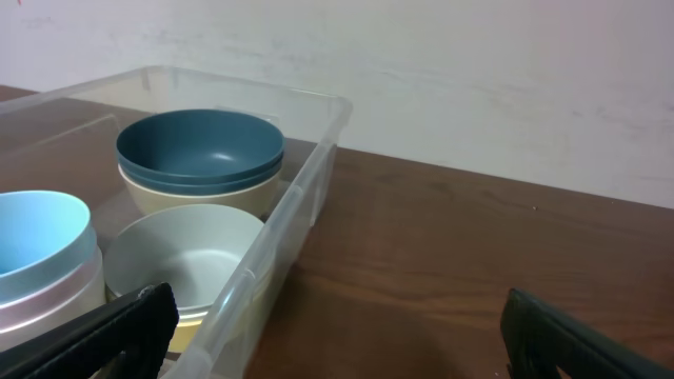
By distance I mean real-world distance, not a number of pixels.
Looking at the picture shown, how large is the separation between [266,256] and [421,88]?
1.469 ft

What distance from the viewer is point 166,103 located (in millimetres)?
446

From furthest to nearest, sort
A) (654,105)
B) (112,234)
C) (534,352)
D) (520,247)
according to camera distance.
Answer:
(654,105) → (520,247) → (112,234) → (534,352)

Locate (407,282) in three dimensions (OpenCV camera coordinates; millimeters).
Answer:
(74, 96, 348)

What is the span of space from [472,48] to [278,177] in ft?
1.188

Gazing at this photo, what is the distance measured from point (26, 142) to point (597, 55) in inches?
27.11

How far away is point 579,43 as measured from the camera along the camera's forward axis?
48.0 cm

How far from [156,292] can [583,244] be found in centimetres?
50.9

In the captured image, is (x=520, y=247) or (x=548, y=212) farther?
(x=548, y=212)

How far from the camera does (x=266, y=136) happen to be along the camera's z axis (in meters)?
0.396

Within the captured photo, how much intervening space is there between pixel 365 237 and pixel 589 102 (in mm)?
410

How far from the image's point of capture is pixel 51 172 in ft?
1.051

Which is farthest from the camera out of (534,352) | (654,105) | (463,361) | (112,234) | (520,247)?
(654,105)

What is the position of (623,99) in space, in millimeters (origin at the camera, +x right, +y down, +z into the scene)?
(430, -131, 501)

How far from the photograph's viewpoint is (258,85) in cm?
42.7

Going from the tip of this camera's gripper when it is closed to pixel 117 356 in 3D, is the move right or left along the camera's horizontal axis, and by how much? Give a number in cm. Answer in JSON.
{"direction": "left", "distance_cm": 4.7}

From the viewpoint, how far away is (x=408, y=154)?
607 millimetres

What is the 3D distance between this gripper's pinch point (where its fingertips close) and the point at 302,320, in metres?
0.219

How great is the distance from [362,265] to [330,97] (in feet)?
0.677

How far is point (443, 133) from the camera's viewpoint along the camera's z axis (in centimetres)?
57.6

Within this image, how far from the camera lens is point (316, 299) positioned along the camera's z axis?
0.318 meters

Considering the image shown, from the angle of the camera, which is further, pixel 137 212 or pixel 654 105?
pixel 654 105

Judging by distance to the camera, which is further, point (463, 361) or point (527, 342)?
point (463, 361)

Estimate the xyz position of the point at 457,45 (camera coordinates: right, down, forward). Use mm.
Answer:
(184, -212, 507)

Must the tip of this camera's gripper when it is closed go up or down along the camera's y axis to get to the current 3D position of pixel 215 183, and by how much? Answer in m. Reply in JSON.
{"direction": "up", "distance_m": 0.039}

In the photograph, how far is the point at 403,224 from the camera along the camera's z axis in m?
0.438

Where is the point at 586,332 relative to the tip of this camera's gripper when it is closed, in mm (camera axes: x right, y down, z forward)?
(52, -6, -26)
